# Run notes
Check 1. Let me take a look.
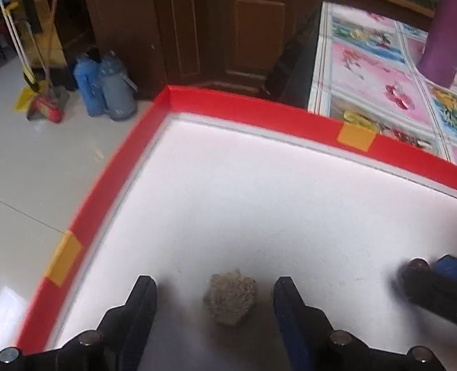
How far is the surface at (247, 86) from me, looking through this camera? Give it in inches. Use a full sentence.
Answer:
The range from the camera to the surface at (247, 86) is 57.7 inches.
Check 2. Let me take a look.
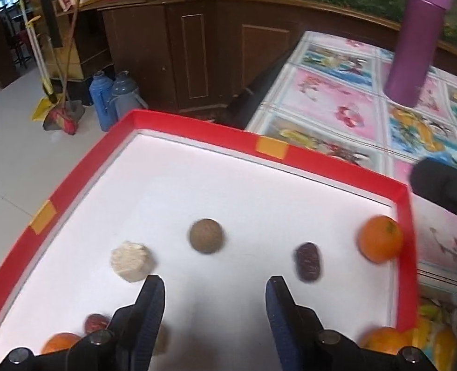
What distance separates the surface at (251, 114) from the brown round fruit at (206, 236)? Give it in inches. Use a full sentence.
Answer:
The estimated distance from the brown round fruit at (206, 236) to the surface at (251, 114) is 7.1 inches.
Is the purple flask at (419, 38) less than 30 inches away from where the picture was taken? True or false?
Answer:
true
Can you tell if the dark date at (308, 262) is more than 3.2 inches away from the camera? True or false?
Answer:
true
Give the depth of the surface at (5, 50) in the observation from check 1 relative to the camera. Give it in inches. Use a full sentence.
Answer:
Judging by eye, the surface at (5, 50) in the observation from check 1 is 95.9 inches from the camera.
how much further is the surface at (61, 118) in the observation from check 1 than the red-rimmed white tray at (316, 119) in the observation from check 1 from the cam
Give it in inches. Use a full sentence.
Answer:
Relative to the red-rimmed white tray at (316, 119) in the observation from check 1, the surface at (61, 118) in the observation from check 1 is further back by 52.7 inches.
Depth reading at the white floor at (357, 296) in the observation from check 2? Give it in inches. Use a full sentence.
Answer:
The distance from the camera to the white floor at (357, 296) in the observation from check 2 is 6.7 inches.
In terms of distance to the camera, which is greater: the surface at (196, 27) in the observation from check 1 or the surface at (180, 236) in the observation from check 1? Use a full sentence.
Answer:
Comparing the surface at (180, 236) in the observation from check 1 and the surface at (196, 27) in the observation from check 1, the more distant object is the surface at (196, 27) in the observation from check 1.
